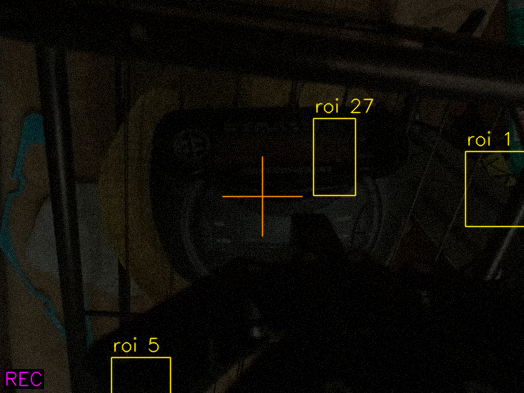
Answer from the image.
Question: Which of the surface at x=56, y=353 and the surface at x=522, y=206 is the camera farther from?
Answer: The surface at x=56, y=353.

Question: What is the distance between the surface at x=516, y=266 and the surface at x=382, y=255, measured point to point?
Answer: ~0.178 metres.

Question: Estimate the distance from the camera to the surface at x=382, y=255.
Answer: ~0.224 metres.

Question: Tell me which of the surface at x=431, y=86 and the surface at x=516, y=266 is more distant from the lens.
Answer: The surface at x=516, y=266.

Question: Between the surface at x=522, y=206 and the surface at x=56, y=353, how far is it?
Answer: ~0.757 metres.

